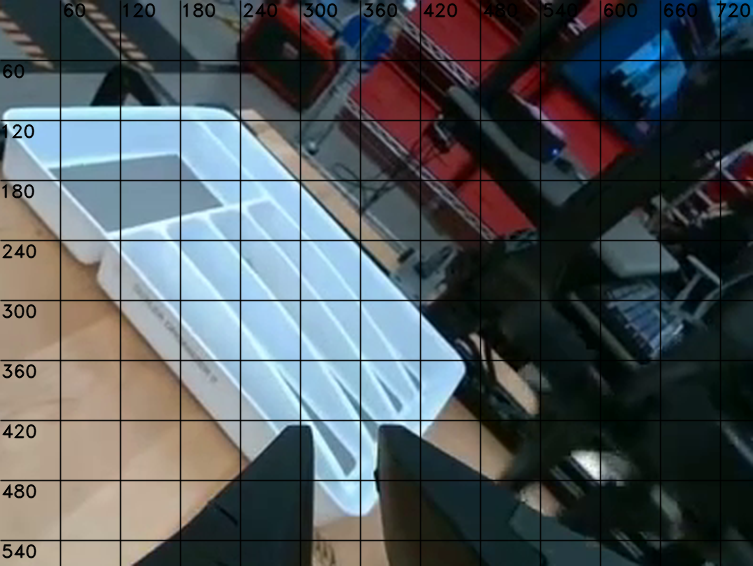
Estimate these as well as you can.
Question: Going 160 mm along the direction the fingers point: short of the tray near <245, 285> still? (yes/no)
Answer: Yes

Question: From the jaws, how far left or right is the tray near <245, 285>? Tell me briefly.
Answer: About 47 mm to the left.

